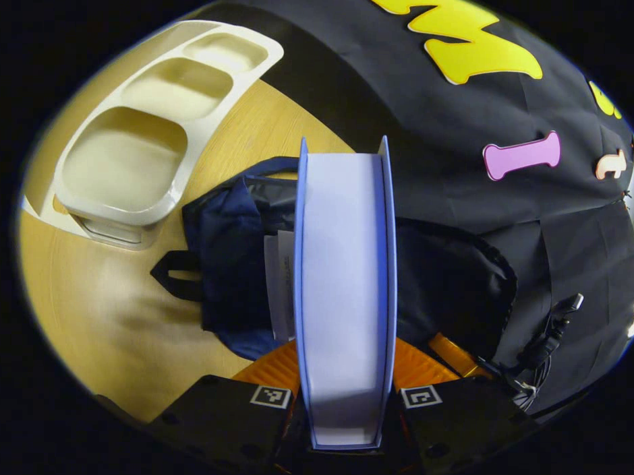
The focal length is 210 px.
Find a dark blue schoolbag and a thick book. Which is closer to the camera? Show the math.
Dark blue schoolbag: pixel (231, 270), depth ~ 23.3 cm
Thick book: pixel (344, 283), depth ~ 9.1 cm
Compare the depths: 9.1 < 23.3
Closer: thick book
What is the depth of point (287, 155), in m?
0.349
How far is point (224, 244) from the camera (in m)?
0.231
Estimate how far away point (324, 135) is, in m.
0.448
